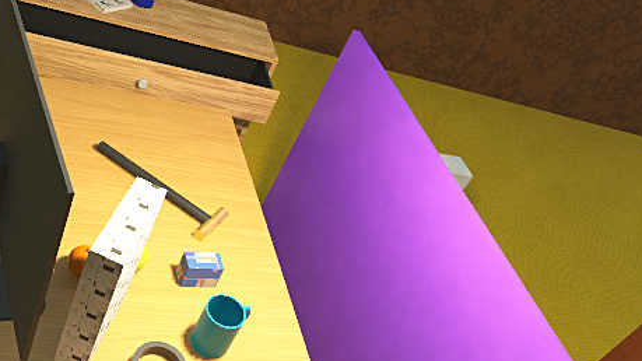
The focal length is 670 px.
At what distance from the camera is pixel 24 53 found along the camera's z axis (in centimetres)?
87.2

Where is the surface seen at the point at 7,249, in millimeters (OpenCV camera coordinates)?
(-474, 106, 961)

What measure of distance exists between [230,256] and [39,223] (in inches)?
25.18

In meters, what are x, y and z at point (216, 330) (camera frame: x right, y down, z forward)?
(-0.184, 0.262, 1.153)

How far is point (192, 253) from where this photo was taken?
1.290 meters

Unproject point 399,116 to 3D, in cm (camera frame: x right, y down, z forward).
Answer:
(17.6, -14.7, 157.6)

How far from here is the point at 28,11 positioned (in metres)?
1.958

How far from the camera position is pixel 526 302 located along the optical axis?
1192mm

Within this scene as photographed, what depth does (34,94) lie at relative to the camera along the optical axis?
82.8 centimetres

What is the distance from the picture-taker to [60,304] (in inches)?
44.77

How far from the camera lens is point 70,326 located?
3.270 ft

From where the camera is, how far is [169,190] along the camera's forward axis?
144.9cm

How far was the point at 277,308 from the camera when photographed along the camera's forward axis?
1.365 meters
